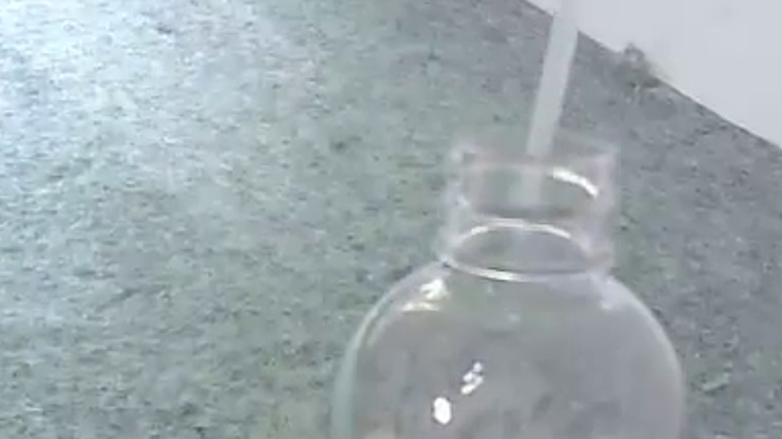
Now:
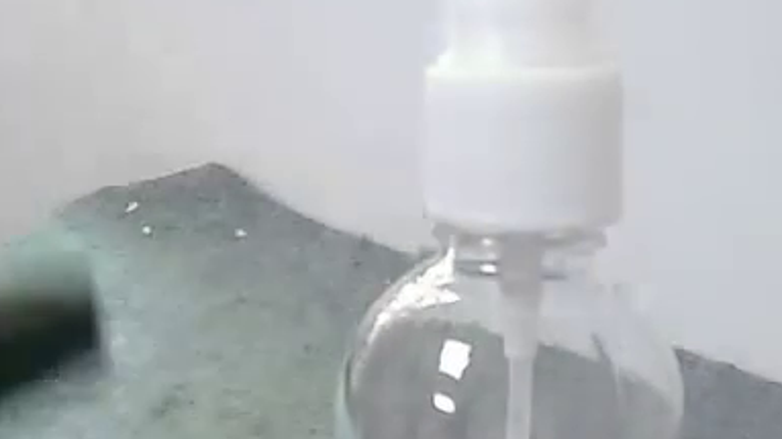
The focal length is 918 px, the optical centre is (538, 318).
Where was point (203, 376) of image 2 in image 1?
[386, 123]
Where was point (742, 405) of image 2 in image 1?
out of view
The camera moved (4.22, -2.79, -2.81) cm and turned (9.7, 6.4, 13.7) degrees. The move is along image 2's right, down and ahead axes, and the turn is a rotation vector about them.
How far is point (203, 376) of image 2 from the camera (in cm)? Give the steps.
In image 1: (386, 123)
Lens distortion: small
Without the rotation = (386, 123) rotated by (-9.7, -6.4, -13.7) degrees = (258, 331)
Shift in x = 258 - 203 = 55 px
Pixels from centre = 258 - 538 = -280 px
Depth = (focal length * move right - pixels from centre * move ahead) / shift = (918 * 4.22 - (-280) * (-2.81)) / 55 = (3873.96 - 786.8) / 55 = 3087.16 / 55 = 56.1 cm
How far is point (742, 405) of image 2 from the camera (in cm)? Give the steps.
In image 1: out of view, so can't triangulate
Depth by eye ≈ 55.8 cm
